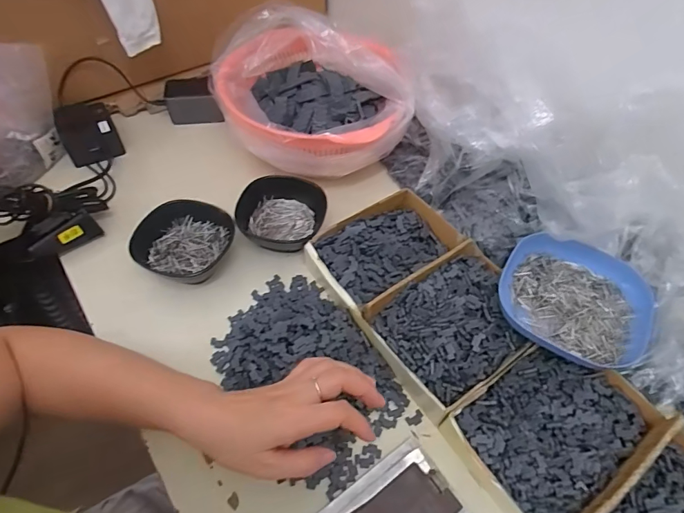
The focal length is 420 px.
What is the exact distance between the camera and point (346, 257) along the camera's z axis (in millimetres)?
494

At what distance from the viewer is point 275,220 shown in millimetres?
540

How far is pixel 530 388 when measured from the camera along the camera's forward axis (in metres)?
0.411

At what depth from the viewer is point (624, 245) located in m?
0.473

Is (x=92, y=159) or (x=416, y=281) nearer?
(x=416, y=281)

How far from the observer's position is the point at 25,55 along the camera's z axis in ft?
1.699

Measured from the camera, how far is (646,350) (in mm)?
407

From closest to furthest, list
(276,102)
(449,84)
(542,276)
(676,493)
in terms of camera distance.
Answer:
(676,493) < (542,276) < (449,84) < (276,102)

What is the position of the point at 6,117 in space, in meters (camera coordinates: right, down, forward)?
(-0.434, -0.179, 0.549)

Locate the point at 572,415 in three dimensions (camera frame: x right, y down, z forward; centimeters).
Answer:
(21.5, 14.9, 39.7)

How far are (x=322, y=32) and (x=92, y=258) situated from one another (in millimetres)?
421

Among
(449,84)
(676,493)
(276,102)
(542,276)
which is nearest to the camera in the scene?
(676,493)

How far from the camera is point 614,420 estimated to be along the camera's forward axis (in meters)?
0.392

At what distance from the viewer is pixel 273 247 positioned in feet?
1.692

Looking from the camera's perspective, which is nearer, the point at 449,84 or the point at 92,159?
the point at 449,84

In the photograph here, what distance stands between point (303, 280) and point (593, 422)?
327 mm

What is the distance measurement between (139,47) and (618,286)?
673mm

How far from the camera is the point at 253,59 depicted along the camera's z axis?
612mm

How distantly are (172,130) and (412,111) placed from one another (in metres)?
0.378

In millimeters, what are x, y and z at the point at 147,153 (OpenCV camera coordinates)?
(-296, -157, 647)

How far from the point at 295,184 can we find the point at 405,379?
0.273 meters

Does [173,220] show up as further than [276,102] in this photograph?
No

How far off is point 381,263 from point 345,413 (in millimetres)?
221
